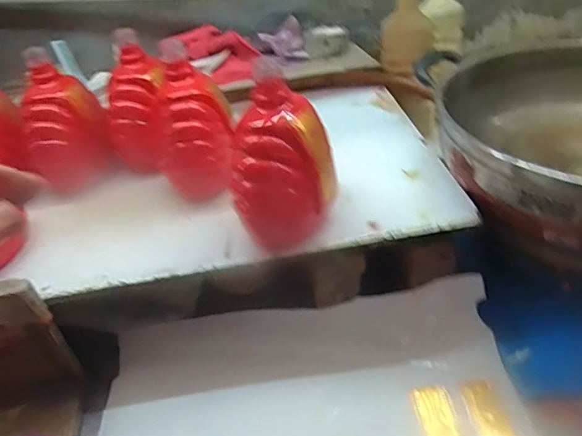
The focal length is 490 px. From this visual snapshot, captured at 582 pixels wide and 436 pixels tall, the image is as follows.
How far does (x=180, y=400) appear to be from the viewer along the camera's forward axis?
49.9cm

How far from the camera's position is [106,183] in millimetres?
624

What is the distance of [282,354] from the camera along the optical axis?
20.43 inches

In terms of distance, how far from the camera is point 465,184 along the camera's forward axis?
1.653 feet

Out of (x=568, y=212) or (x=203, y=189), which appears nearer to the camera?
(x=568, y=212)

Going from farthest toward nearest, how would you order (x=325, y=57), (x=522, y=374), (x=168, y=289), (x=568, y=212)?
(x=325, y=57) → (x=168, y=289) → (x=522, y=374) → (x=568, y=212)

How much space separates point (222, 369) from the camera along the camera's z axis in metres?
0.52

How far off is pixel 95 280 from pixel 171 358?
0.13 metres

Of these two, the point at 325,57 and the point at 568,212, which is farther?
the point at 325,57

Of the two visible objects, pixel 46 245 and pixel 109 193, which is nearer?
pixel 46 245

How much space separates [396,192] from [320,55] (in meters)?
0.46

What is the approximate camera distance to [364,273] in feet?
1.61

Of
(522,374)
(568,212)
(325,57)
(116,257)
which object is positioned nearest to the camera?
(568,212)

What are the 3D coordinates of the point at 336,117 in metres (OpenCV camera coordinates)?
(0.064, -0.142, 0.693)

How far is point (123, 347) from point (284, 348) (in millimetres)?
184

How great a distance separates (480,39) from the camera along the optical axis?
1.04 metres

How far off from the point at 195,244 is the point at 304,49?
0.56m

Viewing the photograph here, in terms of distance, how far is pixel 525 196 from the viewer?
447 millimetres

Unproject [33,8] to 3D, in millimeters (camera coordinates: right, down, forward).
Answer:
(-405, -329, 775)

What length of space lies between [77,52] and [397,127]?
1.940 feet

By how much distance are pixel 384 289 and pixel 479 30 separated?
765mm

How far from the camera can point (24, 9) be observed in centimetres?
78.7

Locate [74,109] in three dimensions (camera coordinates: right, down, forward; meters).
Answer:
(-0.256, -0.128, 0.582)
